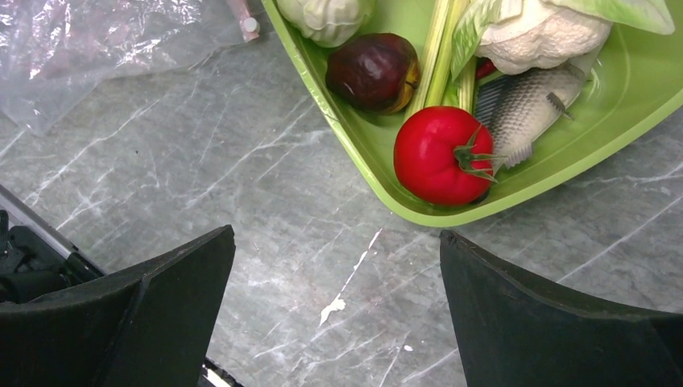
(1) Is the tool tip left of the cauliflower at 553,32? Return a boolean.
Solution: True
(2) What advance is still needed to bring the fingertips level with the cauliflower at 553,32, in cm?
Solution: 15.6 centimeters along the approach axis.
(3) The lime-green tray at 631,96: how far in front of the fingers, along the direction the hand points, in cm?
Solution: The lime-green tray at 631,96: 18.0 centimeters.
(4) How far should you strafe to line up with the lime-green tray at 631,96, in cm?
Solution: It comes to 25.5 centimeters right.
